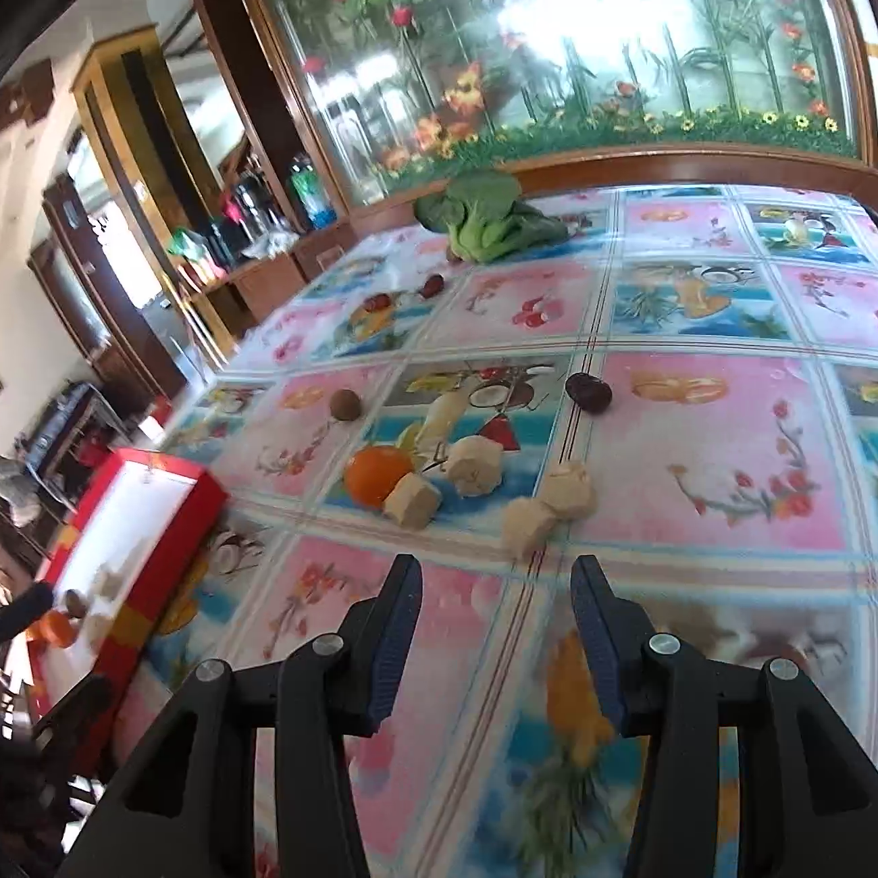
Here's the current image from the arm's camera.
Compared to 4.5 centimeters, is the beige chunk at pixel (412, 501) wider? No
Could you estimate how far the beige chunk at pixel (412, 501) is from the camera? ~183 millimeters
